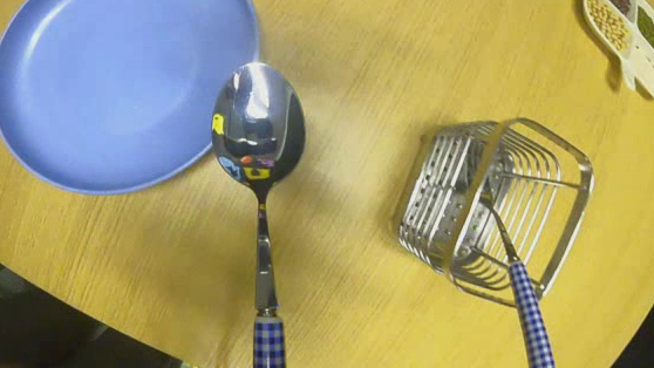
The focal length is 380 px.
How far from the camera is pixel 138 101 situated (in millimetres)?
241

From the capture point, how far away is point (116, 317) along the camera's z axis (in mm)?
251

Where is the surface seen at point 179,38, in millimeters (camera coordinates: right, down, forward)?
(-98, -122, 241)

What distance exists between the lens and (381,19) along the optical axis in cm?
26.4

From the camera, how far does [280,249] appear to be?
265 millimetres

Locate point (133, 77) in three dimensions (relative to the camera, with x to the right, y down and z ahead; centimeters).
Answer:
(-13.3, -9.1, 23.9)

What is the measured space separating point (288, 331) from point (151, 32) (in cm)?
27.6

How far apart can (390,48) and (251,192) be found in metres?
0.158

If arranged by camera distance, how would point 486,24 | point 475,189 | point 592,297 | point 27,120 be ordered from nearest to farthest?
point 475,189, point 27,120, point 486,24, point 592,297

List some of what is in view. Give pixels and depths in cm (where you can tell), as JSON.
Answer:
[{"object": "round wooden table", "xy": [335, 32], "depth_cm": 26.0}, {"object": "blue plate", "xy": [101, 73], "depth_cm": 23.5}, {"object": "small divided tray", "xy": [628, 28]}, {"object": "wire cutlery holder", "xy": [494, 202]}]

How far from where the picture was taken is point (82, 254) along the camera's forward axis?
24.6 centimetres

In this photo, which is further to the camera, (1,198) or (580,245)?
(580,245)

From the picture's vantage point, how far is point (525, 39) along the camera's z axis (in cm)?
27.9

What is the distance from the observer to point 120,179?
233 mm

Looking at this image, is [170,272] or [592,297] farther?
[592,297]

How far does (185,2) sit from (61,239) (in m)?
0.226

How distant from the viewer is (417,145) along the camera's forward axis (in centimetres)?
27.3

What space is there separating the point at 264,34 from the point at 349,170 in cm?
12.7
